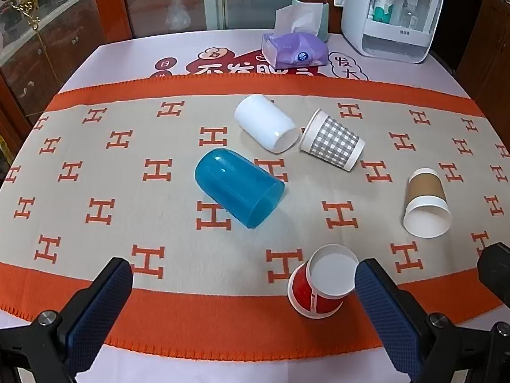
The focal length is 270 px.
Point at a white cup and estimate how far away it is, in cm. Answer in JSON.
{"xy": [257, 115], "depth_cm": 39.3}
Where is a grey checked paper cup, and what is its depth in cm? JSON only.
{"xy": [326, 139], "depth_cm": 36.0}
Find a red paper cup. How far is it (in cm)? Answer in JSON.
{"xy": [319, 287], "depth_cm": 22.5}
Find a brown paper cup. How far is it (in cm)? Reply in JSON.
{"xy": [426, 219], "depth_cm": 30.9}
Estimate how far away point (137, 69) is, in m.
0.589
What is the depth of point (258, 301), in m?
0.286
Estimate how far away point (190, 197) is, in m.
0.370
